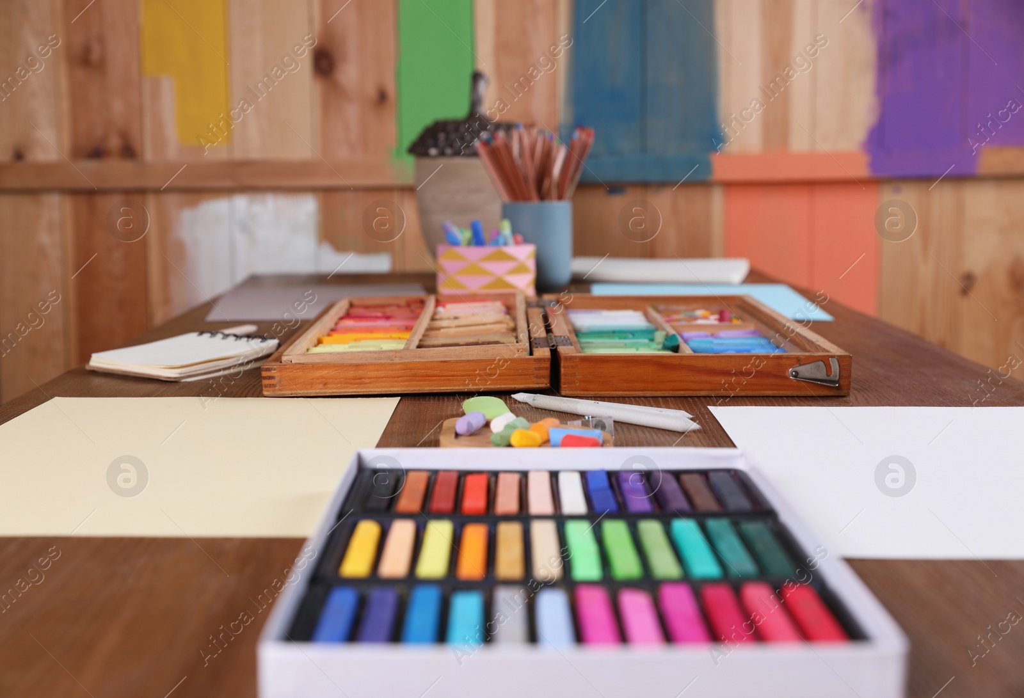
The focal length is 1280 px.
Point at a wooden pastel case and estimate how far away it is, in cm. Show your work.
Location: (687, 364)
Opposite edges: (549, 340), (850, 361)
Size in the image = sqrt((850 - 549)**2 + (361 - 340)**2) = 302 px
Actual size ~ 19.3 cm
Distance from the camera = focal length * actual size / size in the image = 1280 * 19.3 / 302 = 81.8 cm
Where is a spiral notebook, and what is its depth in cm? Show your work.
Location: (187, 354)
Opposite edges: (85, 366), (276, 344)
Size in the image = sqrt((276 - 85)**2 + (366 - 344)**2) = 192 px
Actual size ~ 13.4 cm
Distance from the camera = focal length * actual size / size in the image = 1280 * 13.4 / 192 = 89.3 cm
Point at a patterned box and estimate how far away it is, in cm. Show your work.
Location: (486, 268)
Opposite edges: (438, 269), (536, 267)
Size in the image = sqrt((536 - 438)**2 + (269 - 267)**2) = 98 px
Actual size ~ 8.3 cm
Distance from the camera = focal length * actual size / size in the image = 1280 * 8.3 / 98 = 108.4 cm
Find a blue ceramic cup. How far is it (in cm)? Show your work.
Location: (546, 238)
Opposite edges: (532, 201), (564, 288)
Size in the image = sqrt((564 - 532)**2 + (288 - 201)**2) = 93 px
Actual size ~ 8.4 cm
Distance from the camera = focal length * actual size / size in the image = 1280 * 8.4 / 93 = 115.6 cm
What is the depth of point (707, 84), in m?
1.525
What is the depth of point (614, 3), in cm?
151.2
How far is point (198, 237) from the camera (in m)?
1.597
